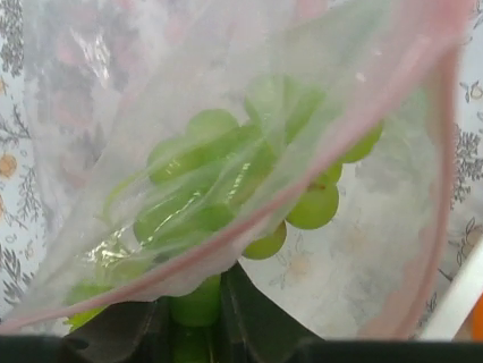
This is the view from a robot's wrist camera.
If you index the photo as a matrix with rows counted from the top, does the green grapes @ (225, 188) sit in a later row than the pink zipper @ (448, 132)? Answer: yes
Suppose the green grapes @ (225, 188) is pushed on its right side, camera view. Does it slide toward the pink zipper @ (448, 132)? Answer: no
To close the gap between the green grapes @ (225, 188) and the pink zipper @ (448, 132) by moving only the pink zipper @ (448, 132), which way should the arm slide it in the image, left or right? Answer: left
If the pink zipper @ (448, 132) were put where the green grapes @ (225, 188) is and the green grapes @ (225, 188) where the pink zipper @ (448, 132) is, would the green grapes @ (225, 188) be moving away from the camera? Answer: yes
